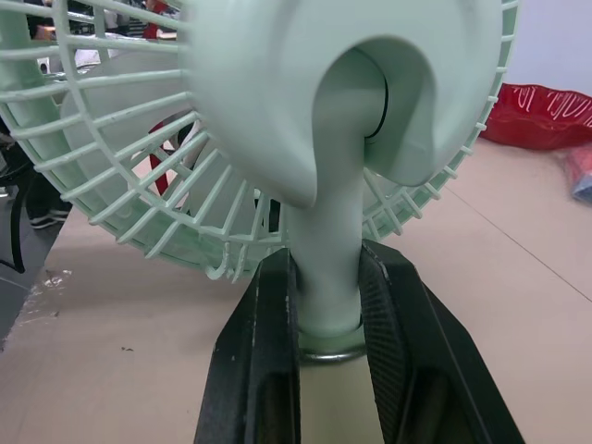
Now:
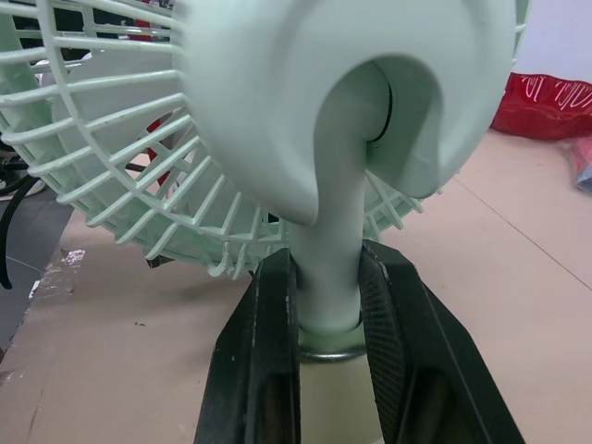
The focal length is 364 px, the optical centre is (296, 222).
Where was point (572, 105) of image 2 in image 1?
[564, 115]
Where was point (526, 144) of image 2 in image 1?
[521, 154]
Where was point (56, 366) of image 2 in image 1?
[38, 395]
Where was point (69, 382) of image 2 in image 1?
[51, 412]
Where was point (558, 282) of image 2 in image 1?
[559, 295]
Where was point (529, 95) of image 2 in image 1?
[522, 106]
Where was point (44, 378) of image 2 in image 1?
[25, 409]
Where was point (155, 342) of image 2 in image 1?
[144, 367]
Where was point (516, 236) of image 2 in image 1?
[515, 248]
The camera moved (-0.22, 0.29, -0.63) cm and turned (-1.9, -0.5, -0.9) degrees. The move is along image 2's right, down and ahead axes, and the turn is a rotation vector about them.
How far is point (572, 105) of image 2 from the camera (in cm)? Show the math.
In image 1: (564, 115)
Lens distortion: small
Without the rotation = (564, 115) rotated by (1.9, 0.5, 0.9) degrees = (573, 105)
Parallax in x = 573 - 572 = 1 px, too small to triangulate
Estimated depth ≈ 54.4 cm
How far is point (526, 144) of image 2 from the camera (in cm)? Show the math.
In image 1: (521, 154)
Lens distortion: small
Without the rotation = (521, 154) rotated by (1.9, 0.5, 0.9) degrees = (528, 145)
Parallax in x = 528 - 526 = 2 px, too small to triangulate
Estimated depth ≈ 46.5 cm
